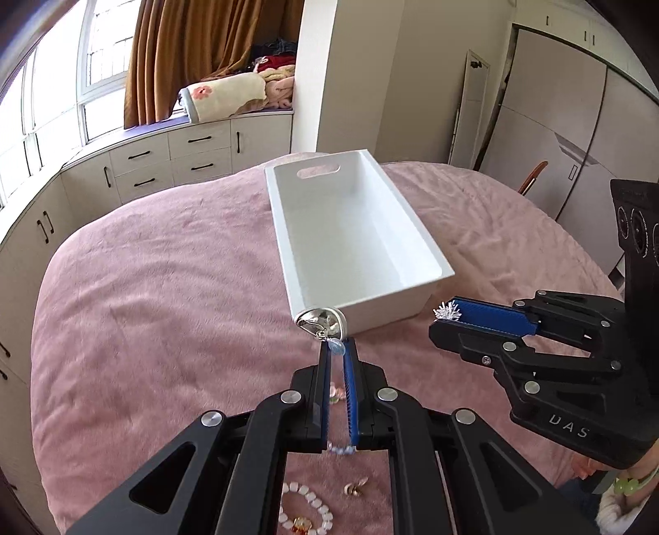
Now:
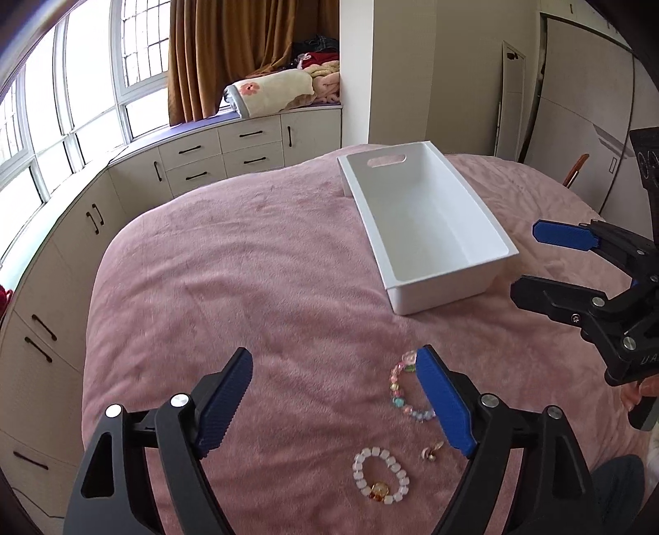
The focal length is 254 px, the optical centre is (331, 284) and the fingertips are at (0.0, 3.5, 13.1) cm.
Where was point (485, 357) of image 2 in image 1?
[416, 386]
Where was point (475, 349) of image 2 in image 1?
[405, 377]
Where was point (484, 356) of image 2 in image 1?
[415, 385]
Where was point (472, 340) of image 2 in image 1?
[402, 367]
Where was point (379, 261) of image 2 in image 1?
[289, 287]
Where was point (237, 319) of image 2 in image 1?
[154, 346]
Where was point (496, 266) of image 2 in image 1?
[428, 288]
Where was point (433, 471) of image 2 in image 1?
[359, 507]
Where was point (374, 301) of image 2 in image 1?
[292, 327]
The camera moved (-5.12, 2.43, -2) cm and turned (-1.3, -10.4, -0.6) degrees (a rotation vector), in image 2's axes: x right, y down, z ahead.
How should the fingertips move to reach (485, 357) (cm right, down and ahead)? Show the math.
Same point in image 1: (416, 386)
Lens distortion: too large to triangulate
Estimated depth ≈ 28.1 cm
Right of the camera ≈ 20.3 cm
Down from the camera ≈ 9.7 cm
From the fingertips = (right, down, depth) − fingertips = (20.3, 9.7, 28.1) − (0.0, 3.5, 13.1) = (20.3, 6.2, 15.0) cm
Would the fingertips close on that exact spot? no
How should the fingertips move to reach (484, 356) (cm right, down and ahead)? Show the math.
Same point in image 1: (415, 385)
Lens distortion: too large to triangulate
Estimated depth ≈ 28.1 cm
Right of the camera ≈ 20.2 cm
Down from the camera ≈ 9.6 cm
From the fingertips = (right, down, depth) − fingertips = (20.2, 9.6, 28.1) − (0.0, 3.5, 13.1) = (20.2, 6.1, 15.0) cm
Would the fingertips close on that exact spot? no
